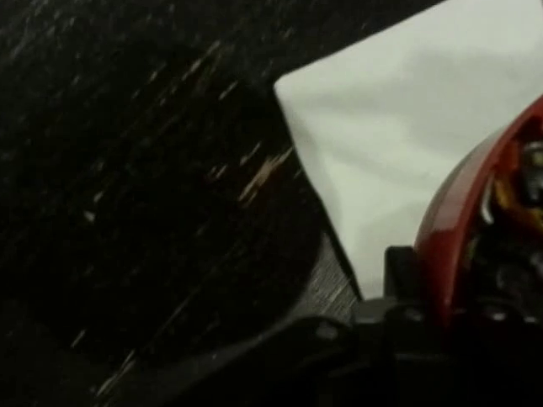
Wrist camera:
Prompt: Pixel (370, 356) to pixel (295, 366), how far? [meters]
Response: 0.020 meters.

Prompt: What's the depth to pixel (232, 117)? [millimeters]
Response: 252 millimeters.

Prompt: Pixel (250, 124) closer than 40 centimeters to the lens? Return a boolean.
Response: True

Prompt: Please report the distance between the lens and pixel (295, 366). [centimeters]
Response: 10.9 centimeters.

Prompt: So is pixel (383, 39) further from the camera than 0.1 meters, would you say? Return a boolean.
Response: True

